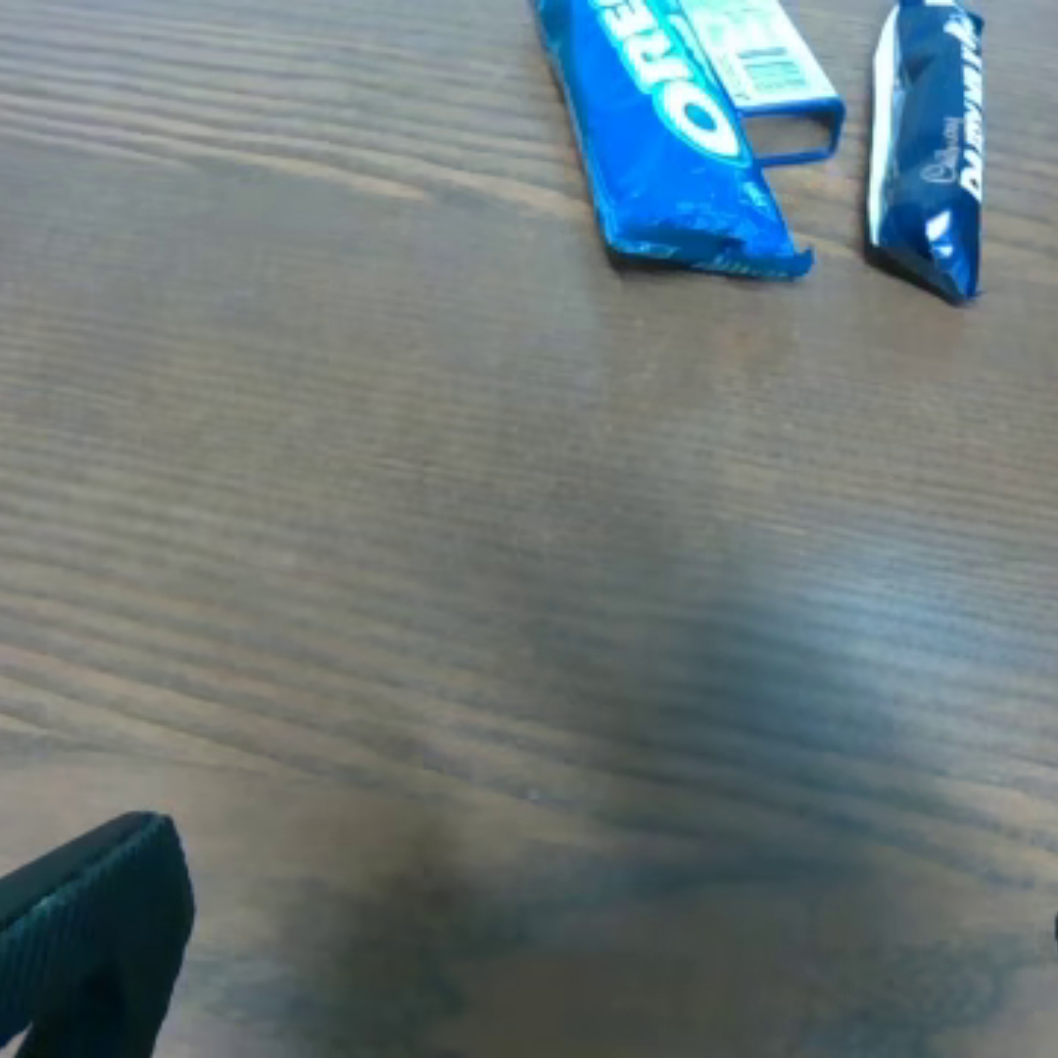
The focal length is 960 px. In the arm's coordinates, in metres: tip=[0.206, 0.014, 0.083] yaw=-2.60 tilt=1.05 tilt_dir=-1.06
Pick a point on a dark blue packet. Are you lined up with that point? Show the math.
Dark blue packet: at (680, 189)
Going straight down, the gripper lands at: (584, 1005)
Error right in the picture ~ 0.019 m
Error up in the picture ~ 0.191 m
Picture right, in the arm's axes = (cos(yaw), sin(yaw)) = (cos(-2.60), sin(-2.60)) = (-0.857, -0.516)
Picture up, in the arm's axes = (-sin(yaw), cos(yaw)) = (0.516, -0.857)
Move = error right * picture right + error up * picture up = 0.019 * (-0.857, -0.516) + 0.191 * (0.516, -0.857) = (0.082, -0.173) m
New position = tip + move = (0.206, 0.014) + (0.082, -0.173) = (0.288, -0.159) m
Distance to move = sqrt(0.082**2 + (-0.173)**2) = 0.191 m
Lined up (within 0.02 m)? 0.191 >= 0.02, so no
